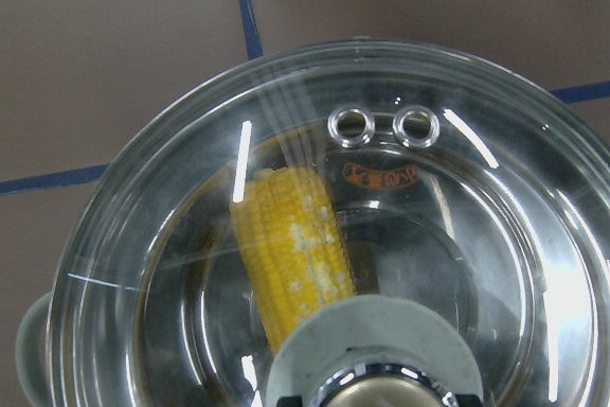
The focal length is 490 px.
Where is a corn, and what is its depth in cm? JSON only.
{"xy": [292, 252], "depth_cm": 23.4}
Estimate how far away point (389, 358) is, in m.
0.14
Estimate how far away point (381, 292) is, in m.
0.29
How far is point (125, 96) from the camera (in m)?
0.32
